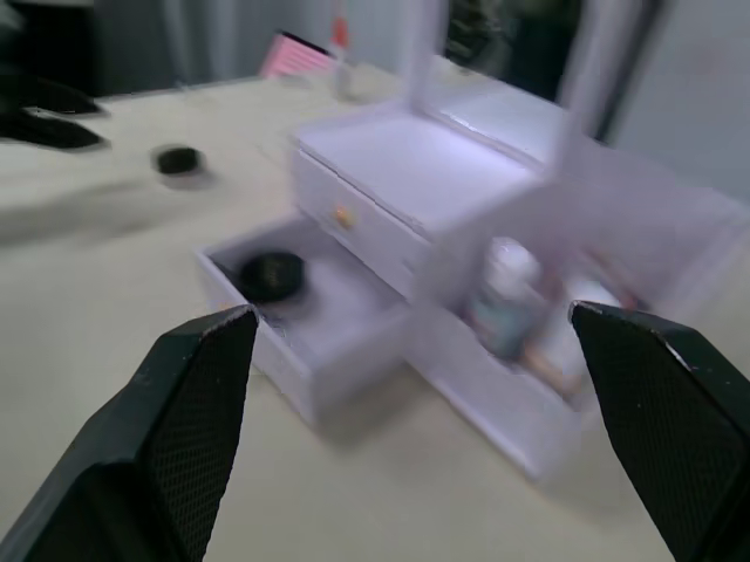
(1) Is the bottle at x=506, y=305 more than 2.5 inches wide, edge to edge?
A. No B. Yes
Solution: A
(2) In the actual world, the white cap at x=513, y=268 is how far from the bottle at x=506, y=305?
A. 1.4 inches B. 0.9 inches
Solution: B
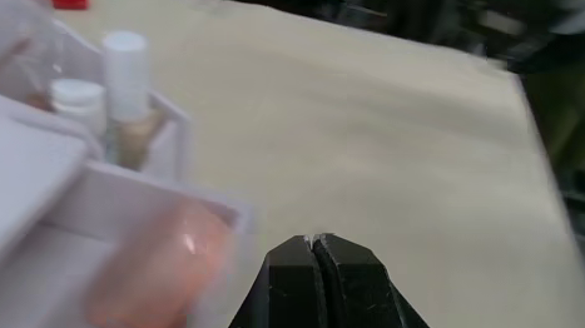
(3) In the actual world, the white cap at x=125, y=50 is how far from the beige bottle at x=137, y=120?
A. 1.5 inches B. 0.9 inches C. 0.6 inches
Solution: A
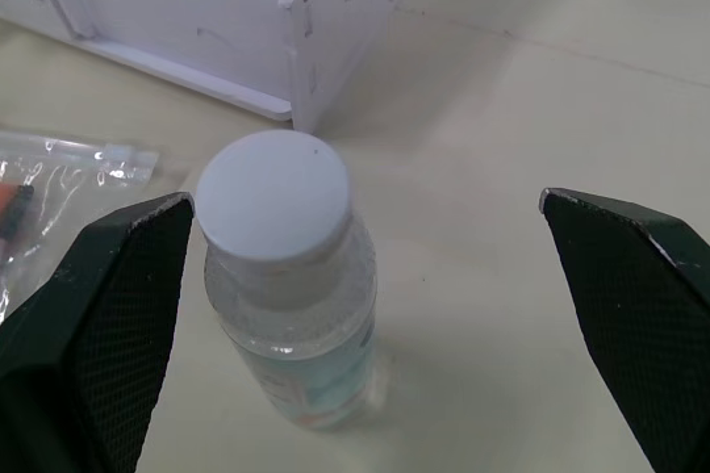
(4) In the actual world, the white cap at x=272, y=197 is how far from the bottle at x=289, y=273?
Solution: 0.5 inches
